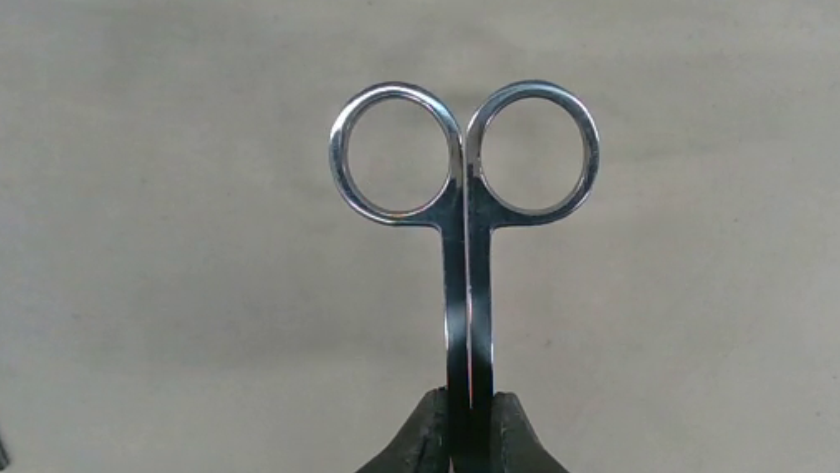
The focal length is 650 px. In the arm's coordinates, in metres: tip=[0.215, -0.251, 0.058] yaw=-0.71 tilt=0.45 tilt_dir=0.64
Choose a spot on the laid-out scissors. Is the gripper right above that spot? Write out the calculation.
Laid-out scissors: at (463, 211)
Spot straight below the gripper: (474, 402)
Gap right in the image ≈ -0.001 m
Gap up in the image ≈ 0.044 m
Image right, in the arm's axes = (cos(yaw), sin(yaw)) = (cos(-0.71), sin(-0.71)) = (0.758, -0.652)
Image up, in the arm's axes = (-sin(yaw), cos(yaw)) = (0.652, 0.758)
Move = gap right * image right + gap up * image up = -0.001 * (0.758, -0.652) + 0.044 * (0.652, 0.758) = (0.028, 0.034) m
New position = tip + move = (0.215, -0.251) + (0.028, 0.034) = (0.243, -0.217) m
Distance to move = sqrt(0.028^2 + 0.034^2) = 0.044 m
Lined up (within 0.02 m)? 0.044 >= 0.02, so no
